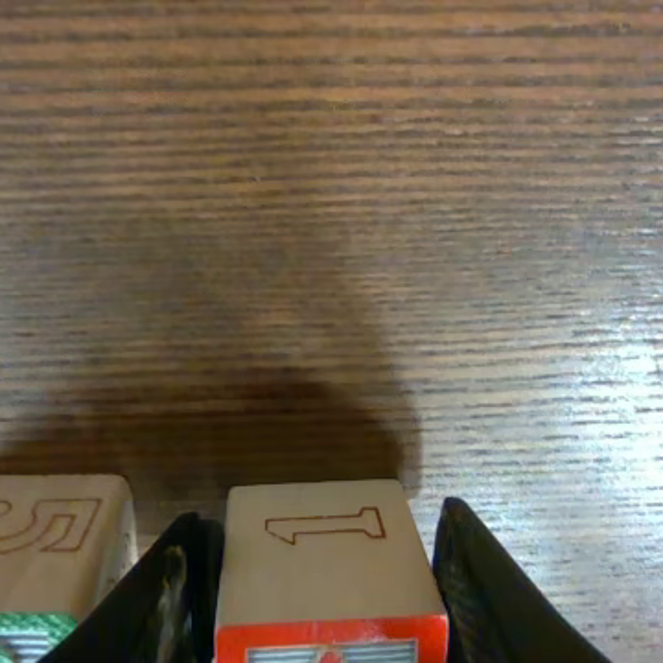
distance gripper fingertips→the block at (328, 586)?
Measured at the fingertips, my distance to the block at (328, 586) is 18 mm.

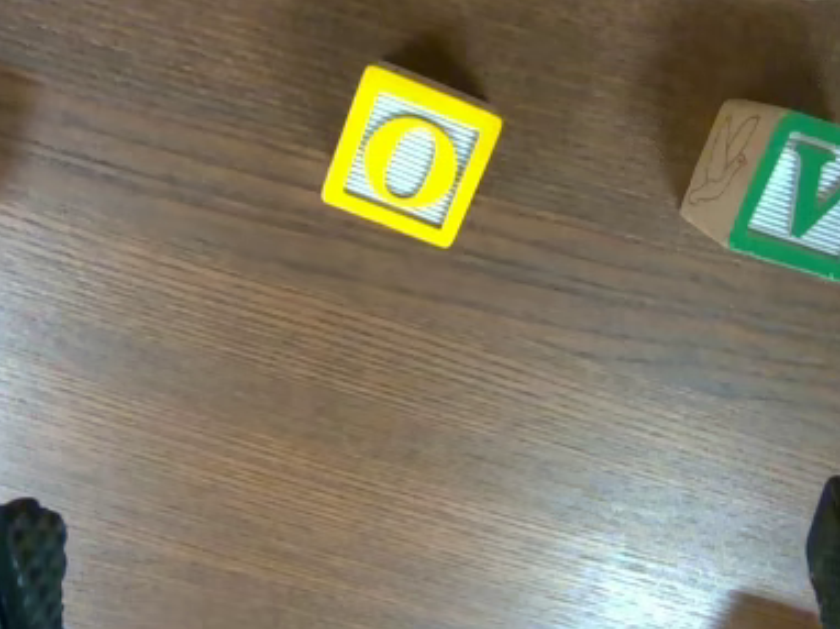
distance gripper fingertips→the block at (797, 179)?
Measured at the fingertips, my distance to the block at (797, 179) is 111 mm.

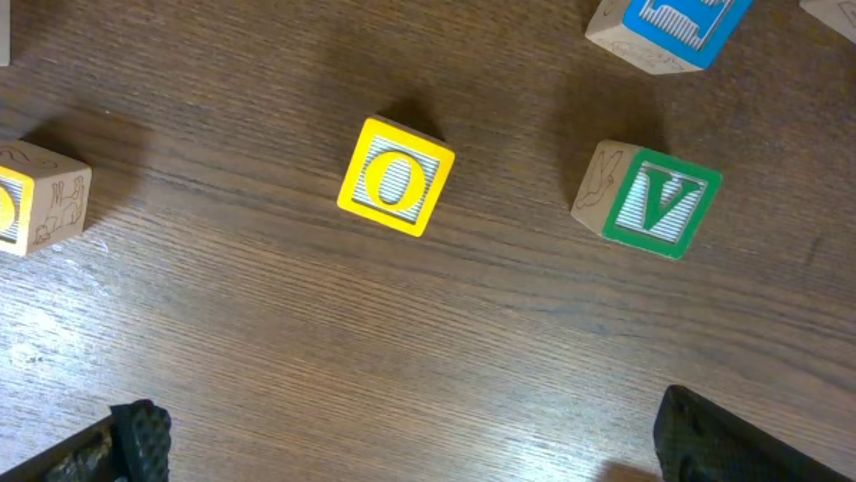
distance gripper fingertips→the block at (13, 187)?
Measured at the fingertips, my distance to the block at (13, 187) is 151 mm.

